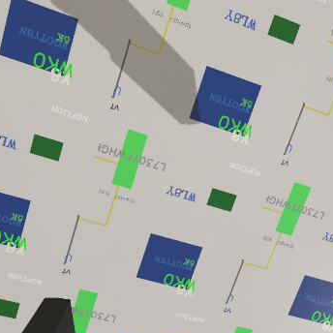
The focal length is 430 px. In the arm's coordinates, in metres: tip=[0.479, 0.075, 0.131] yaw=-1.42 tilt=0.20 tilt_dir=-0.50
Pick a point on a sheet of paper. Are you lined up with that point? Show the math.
Sheet of paper: pixel (213, 166)
Spot straight below the gripper: (200, 252)
Error right in the image ≈ 0.004 m
Error up in the image ≈ 0.034 m
Image right, in the arm's axes = (cos(yaw), sin(yaw)) = (cos(-1.42), sin(-1.42)) = (0.150, -0.989)
Image up, in the arm's axes = (-sin(yaw), cos(yaw)) = (0.989, 0.150)
Move = error right × image right + error up × image up = 0.004 × (0.150, -0.989) + 0.034 × (0.989, 0.150) = (0.034, 0.001) m
New position = tip + move = (0.479, 0.075) + (0.034, 0.001) = (0.513, 0.076) m
Distance to move = √(0.034² + 0.001²) = 0.034 m
Lined up (within 0.02 m)? 0.034 ≥ 0.02, so no
